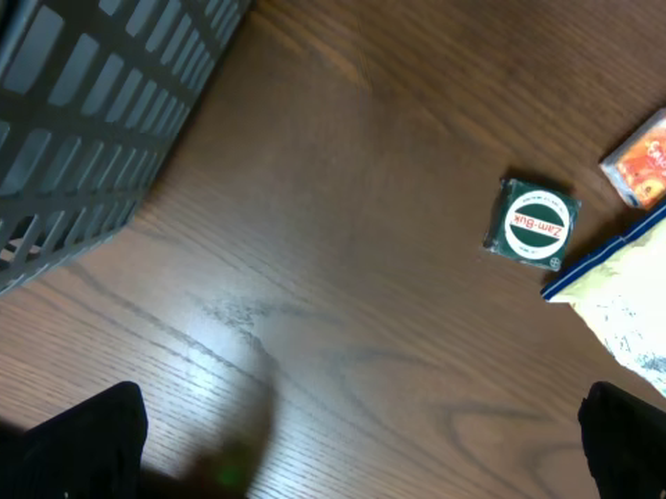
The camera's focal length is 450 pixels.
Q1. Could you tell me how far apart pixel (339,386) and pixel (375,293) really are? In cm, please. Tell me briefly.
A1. Around 8.8 cm.

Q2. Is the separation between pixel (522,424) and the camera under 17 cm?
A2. no

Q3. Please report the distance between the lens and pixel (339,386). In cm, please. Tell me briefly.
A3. Somewhere near 39.5 cm.

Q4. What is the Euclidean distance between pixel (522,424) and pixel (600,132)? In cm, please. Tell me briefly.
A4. Straight line: 27.1 cm.

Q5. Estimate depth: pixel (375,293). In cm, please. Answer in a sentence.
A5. I'd estimate 38.6 cm.

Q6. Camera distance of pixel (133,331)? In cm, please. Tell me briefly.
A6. About 38.5 cm.

